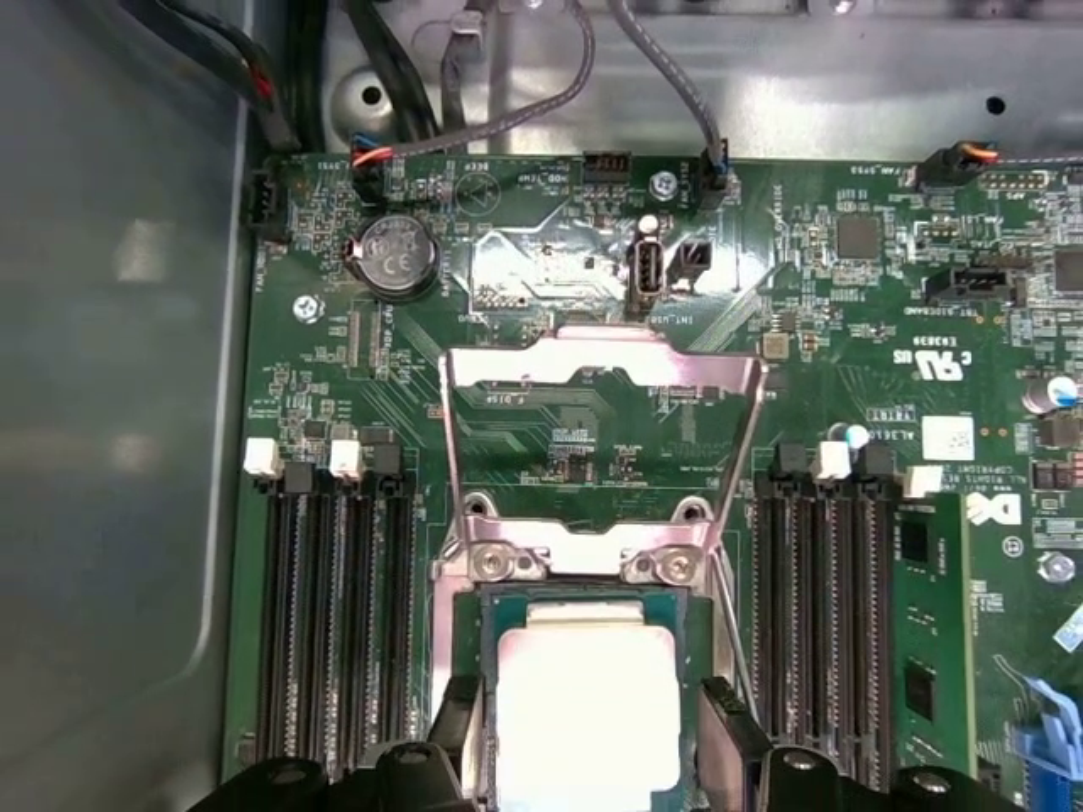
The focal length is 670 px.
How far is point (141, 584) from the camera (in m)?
0.140
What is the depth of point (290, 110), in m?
0.197
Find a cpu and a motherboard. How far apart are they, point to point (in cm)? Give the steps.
Cpu: pixel (584, 709), depth: about 15.0 cm
Motherboard: pixel (594, 406), depth: about 17.6 cm
Gap in the image plane: about 6.9 cm
Depth gap = 17.6 - 15.0 = 2.6 cm
Distance = sqrt(gap in the image plane^2 + depth gap^2) = sqrt(6.9^2 + 2.6^2) = 7.4 cm
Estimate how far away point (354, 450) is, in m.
0.158
